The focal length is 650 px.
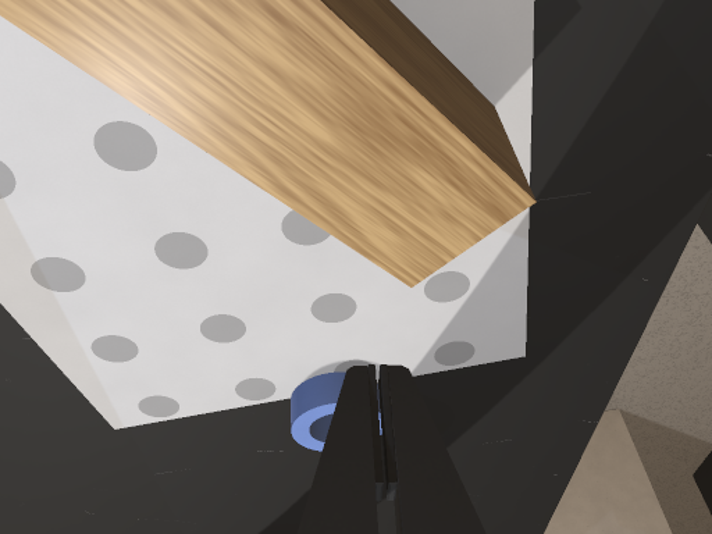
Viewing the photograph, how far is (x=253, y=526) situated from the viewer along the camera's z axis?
0.478 m

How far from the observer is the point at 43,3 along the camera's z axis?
0.142 meters

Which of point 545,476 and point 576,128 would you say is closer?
point 576,128

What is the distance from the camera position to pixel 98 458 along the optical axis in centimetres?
38.8

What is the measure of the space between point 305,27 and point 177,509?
38.7 cm

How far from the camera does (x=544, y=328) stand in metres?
0.335

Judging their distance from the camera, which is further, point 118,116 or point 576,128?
point 576,128

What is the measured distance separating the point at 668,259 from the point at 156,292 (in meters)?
0.237

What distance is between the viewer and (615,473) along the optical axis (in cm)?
214.3

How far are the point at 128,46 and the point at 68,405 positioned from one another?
253mm

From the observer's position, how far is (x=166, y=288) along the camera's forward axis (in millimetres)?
286

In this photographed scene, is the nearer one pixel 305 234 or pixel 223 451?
pixel 305 234

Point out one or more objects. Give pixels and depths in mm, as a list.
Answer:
- block (310, 111): 167 mm

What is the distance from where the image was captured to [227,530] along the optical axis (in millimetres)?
479

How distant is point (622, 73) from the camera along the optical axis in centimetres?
23.0

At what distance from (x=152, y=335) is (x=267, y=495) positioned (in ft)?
0.614

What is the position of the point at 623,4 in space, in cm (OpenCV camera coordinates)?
(8.7, -8.6, 21.2)

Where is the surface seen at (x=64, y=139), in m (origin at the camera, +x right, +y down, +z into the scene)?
(-0.102, -0.045, 0.228)
